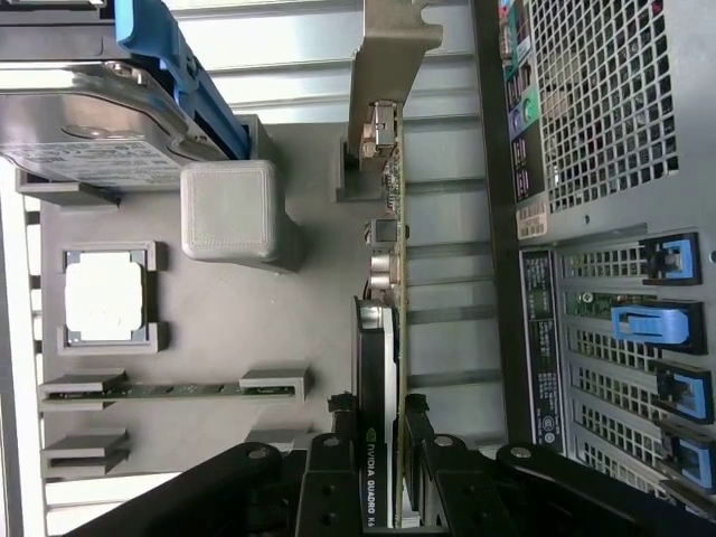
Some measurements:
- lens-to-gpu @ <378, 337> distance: 14.1 centimeters
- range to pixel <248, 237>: 12.9 centimeters
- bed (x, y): no bed visible
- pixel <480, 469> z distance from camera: 9.3 centimeters
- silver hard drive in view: yes
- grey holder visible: yes
